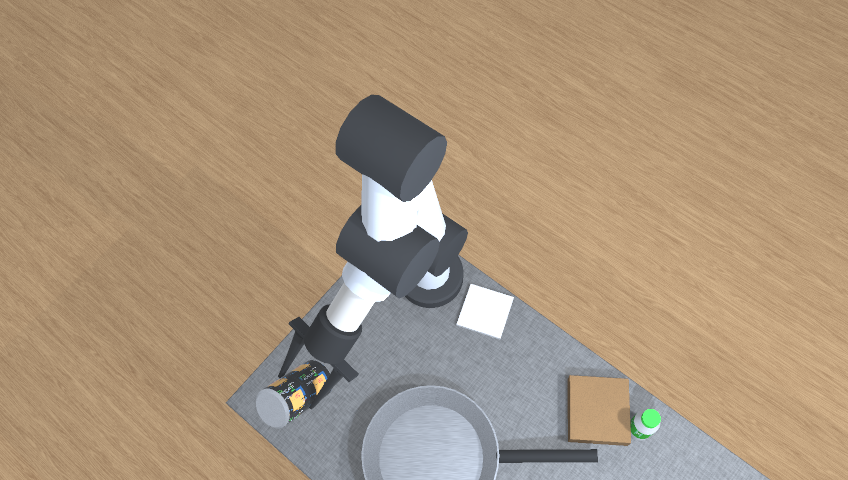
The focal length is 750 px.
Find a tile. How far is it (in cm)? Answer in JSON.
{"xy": [485, 311], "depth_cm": 145.4}
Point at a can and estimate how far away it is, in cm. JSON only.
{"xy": [291, 394], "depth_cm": 115.9}
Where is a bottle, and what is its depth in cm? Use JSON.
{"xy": [645, 424], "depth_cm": 127.2}
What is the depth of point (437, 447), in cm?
135.6
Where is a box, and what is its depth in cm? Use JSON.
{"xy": [599, 410], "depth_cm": 134.3}
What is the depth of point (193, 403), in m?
2.280
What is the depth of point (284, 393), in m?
1.152
